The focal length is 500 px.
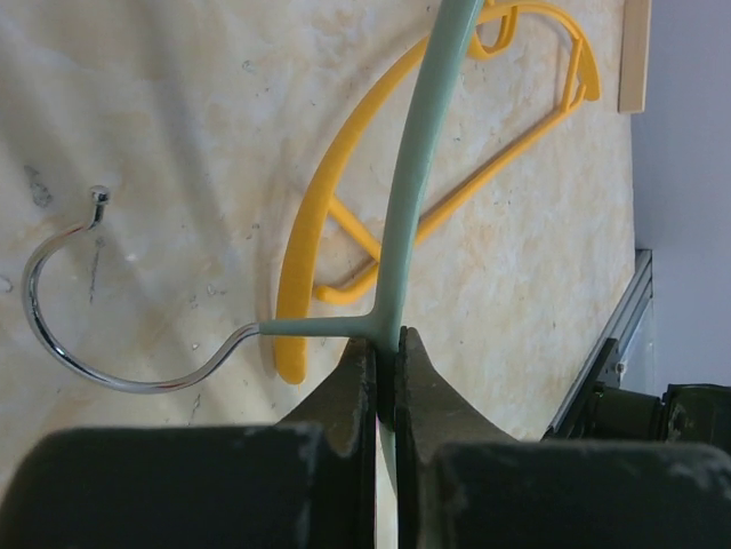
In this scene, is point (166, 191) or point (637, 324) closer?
point (166, 191)

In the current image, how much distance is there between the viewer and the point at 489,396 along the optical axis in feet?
1.099

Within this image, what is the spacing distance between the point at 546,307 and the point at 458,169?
0.590ft

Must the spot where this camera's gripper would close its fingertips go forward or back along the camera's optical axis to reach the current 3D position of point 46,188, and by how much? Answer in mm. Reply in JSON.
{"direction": "back", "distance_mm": 19}

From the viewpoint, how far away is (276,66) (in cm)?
18.1

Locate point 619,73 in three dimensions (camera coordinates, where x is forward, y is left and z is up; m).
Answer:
(0.517, -0.275, 0.217)

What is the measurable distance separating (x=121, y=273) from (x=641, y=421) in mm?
469

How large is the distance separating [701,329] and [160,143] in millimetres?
790

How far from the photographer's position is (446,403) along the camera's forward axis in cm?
8.7

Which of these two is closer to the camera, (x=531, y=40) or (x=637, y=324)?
(x=531, y=40)

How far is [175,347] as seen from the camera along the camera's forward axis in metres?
0.161

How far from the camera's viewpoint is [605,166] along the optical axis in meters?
0.504

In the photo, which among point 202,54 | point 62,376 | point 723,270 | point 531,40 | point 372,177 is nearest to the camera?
point 62,376

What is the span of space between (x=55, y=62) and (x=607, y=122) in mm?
499

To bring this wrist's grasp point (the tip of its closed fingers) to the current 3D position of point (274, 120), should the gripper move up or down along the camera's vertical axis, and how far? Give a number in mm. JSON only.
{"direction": "up", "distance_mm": 76}

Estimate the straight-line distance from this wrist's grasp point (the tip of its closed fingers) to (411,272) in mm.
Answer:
110

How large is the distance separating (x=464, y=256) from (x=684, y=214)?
0.516 metres

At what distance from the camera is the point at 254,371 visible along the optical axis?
185mm

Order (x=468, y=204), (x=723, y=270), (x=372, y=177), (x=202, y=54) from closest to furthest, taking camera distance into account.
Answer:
(x=202, y=54) → (x=372, y=177) → (x=468, y=204) → (x=723, y=270)

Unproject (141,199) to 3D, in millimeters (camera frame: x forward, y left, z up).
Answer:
(149, 66, 22)

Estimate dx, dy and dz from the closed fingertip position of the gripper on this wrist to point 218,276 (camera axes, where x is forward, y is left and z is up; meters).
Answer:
(0.022, 0.057, 0.019)

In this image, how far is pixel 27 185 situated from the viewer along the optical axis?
0.418 feet

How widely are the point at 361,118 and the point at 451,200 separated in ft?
0.312

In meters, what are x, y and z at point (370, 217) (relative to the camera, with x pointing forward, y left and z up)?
(0.227, -0.003, 0.026)

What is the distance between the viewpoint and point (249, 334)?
0.177 metres

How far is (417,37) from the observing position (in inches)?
9.57

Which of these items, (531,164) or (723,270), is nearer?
(531,164)
